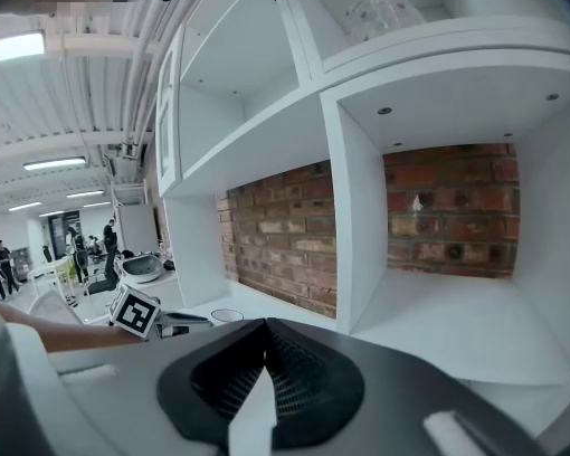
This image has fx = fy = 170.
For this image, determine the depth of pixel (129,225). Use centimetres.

187.2 centimetres.

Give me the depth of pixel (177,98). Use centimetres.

37.5 centimetres.

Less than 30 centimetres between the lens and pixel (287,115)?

Yes.

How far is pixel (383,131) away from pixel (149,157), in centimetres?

342.6 centimetres.

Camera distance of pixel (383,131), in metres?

0.196 metres.

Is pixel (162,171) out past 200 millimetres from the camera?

Yes.

